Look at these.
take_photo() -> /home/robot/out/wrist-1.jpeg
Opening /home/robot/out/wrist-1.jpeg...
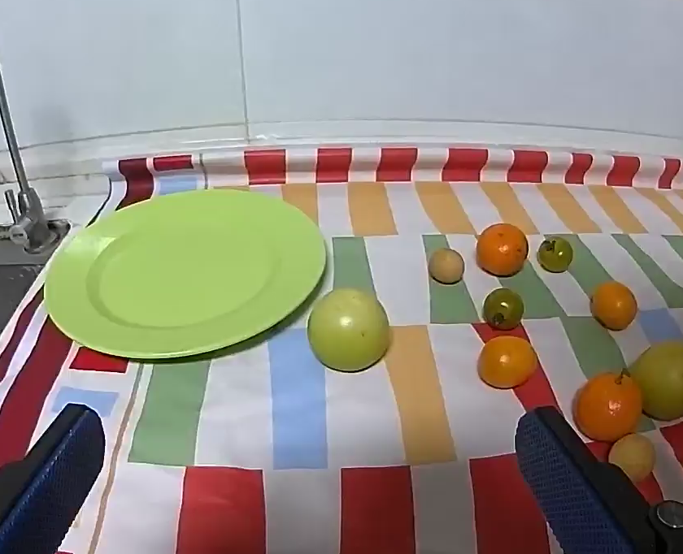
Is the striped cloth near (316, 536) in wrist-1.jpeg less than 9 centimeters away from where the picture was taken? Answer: Nope
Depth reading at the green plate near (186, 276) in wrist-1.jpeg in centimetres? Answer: 37.4 centimeters.
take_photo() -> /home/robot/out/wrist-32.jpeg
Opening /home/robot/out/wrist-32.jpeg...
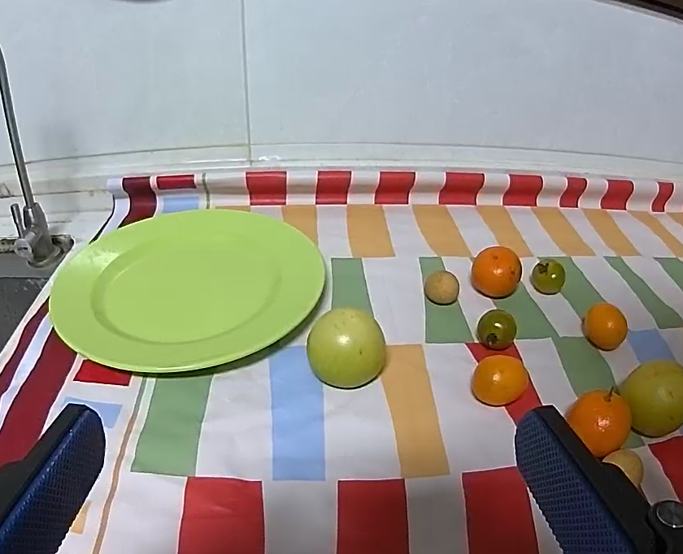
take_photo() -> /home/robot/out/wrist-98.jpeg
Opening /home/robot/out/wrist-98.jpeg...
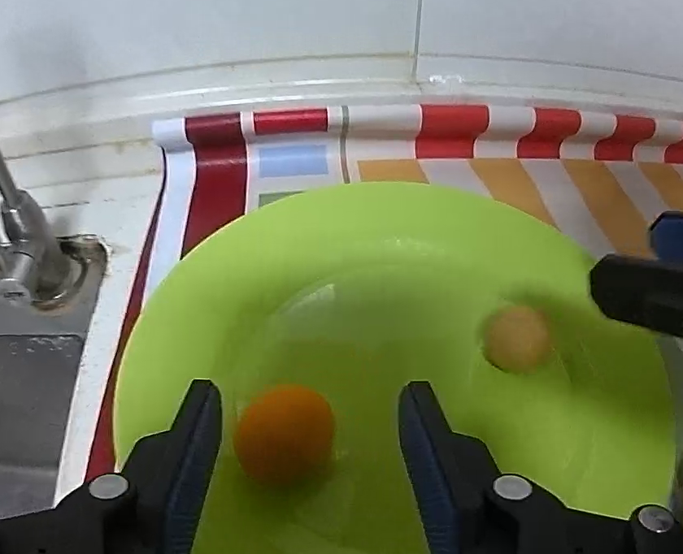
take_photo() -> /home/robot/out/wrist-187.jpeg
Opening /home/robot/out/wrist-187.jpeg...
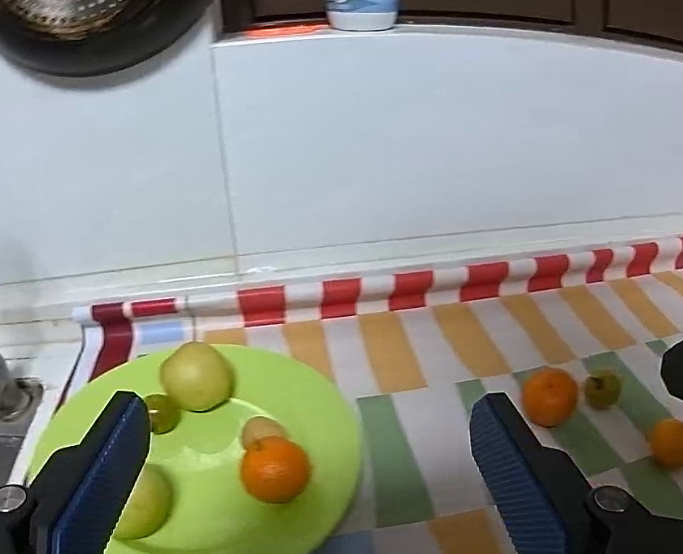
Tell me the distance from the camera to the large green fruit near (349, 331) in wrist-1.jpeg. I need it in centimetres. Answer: Somewhere near 28.5 centimeters.
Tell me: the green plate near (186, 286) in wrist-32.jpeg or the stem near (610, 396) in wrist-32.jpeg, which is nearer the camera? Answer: The stem.
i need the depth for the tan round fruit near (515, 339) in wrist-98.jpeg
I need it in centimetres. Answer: 18.5 centimeters or so.
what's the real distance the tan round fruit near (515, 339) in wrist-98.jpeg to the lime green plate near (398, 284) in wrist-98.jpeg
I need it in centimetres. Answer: 6.3 centimeters
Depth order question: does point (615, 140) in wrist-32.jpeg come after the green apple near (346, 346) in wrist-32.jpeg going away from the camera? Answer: Yep
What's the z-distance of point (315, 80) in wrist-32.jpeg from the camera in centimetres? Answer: Point (315, 80) in wrist-32.jpeg sits about 48.0 centimeters away.
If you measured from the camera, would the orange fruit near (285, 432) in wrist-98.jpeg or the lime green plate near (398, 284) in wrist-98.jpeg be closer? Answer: It looks like the orange fruit is nearer.
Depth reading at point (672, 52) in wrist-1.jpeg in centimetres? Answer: It's roughly 46.3 centimeters from the lens.
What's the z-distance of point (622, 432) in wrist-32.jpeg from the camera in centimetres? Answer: Approximately 24.6 centimeters.
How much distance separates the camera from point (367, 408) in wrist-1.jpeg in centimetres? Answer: Approximately 27.8 centimeters.
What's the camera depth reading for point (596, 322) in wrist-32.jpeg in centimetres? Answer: Roughly 33.8 centimeters from the viewpoint.
